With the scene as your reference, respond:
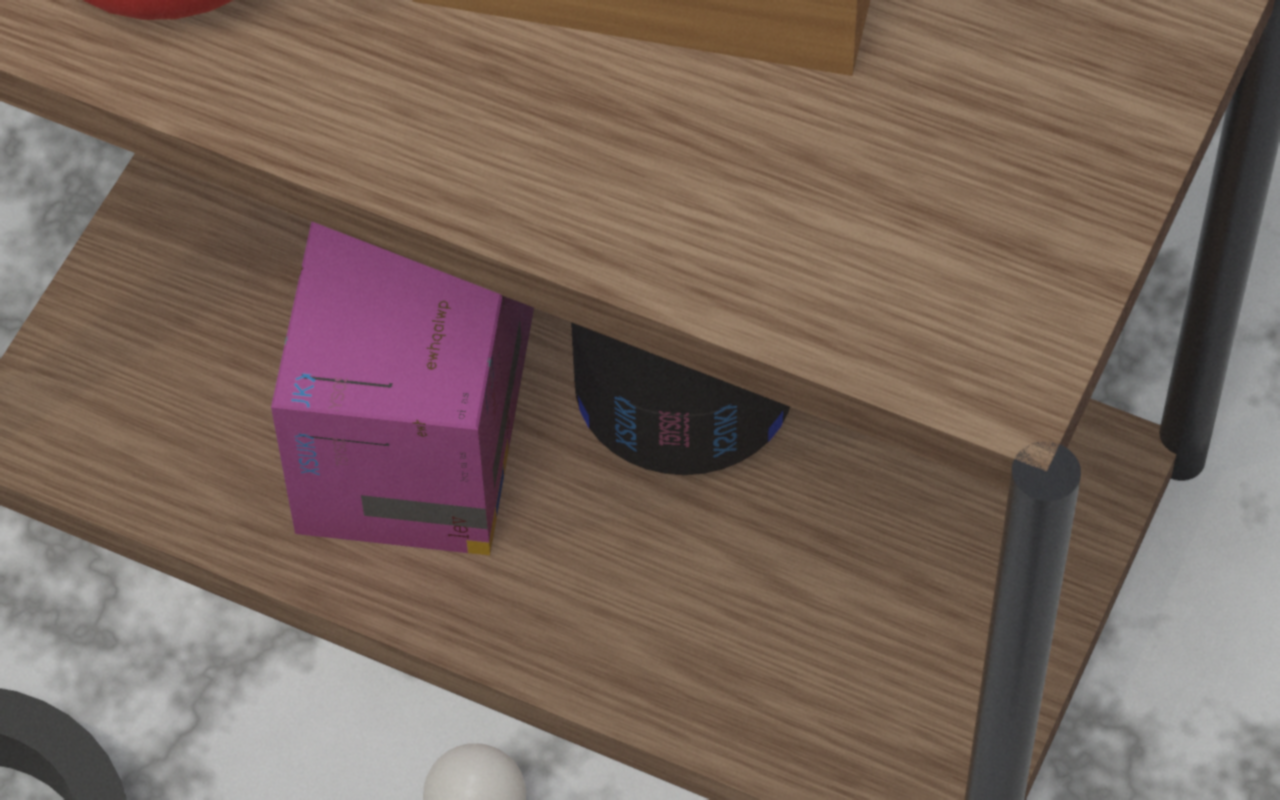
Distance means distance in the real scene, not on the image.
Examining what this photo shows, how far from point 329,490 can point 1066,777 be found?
0.237m

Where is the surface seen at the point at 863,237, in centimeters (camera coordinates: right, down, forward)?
(5.4, -4.0, 89.6)

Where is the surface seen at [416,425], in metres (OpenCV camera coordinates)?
(-0.065, 0.007, 1.063)

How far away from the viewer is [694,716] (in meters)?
1.096

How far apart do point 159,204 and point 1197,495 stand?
34.6 centimetres

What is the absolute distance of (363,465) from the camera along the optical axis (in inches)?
42.81

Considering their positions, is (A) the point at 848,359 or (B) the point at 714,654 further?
(B) the point at 714,654

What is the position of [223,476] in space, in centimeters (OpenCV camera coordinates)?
(-12.9, 2.4, 114.1)

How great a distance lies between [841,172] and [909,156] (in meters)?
0.018

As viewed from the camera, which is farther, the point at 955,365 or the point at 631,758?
the point at 631,758

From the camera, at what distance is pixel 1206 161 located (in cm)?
121.7

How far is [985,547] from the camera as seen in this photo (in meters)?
1.125

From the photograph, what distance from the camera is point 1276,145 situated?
100.4cm

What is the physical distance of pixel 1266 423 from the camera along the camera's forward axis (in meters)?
1.164

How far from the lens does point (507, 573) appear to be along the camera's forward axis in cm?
112.2

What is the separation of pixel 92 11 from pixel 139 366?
244mm

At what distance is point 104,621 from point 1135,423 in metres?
0.325

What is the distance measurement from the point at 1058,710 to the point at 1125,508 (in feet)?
0.241

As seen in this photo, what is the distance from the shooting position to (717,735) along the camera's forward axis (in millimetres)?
1092

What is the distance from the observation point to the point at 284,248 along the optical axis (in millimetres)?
1186

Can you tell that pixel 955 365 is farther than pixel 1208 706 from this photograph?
No
